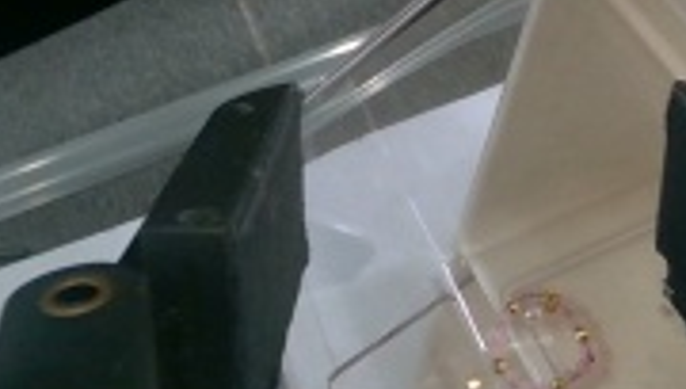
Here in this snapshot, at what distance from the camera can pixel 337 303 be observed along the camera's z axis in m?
0.356

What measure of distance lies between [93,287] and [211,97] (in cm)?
113.7

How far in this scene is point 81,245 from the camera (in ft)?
1.277

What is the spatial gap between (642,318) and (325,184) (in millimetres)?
204

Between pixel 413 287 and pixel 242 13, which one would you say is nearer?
pixel 413 287

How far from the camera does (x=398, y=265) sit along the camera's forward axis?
360 millimetres

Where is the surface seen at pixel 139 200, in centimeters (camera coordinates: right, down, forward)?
(-27.8, 0.5, 117.8)

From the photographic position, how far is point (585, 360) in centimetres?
19.7

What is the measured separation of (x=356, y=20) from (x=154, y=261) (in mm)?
1123

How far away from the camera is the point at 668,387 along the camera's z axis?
0.193 meters

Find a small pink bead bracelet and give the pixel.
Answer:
[546,345]

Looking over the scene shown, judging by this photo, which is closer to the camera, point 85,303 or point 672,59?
point 85,303

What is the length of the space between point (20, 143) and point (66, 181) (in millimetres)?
84

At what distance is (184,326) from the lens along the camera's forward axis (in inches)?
3.06

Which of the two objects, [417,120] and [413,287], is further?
[417,120]

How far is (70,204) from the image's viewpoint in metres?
1.197

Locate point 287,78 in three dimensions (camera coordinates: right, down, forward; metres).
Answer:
(-0.075, -0.164, 1.156)

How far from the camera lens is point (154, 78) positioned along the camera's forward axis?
1.208 meters
